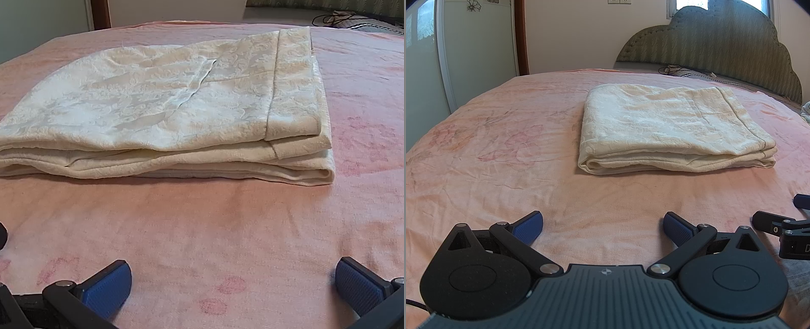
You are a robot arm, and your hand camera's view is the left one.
Input: Let me know how far beyond the pants seen at <169, 117> the spot at <90, 0> sits along the viewing direction. (Unit: inches)
Output: Roughly 49.7 inches
Input: What's the depth to the spot at <353, 44>, in inches?
Output: Roughly 20.3 inches
Input: Find the depth of the spot at <272, 291>. (Unit: inches)
Output: Roughly 5.0 inches
Input: Between the spot at <230, 328> and the spot at <293, 33>, what's closest to the camera?
Output: The spot at <230, 328>
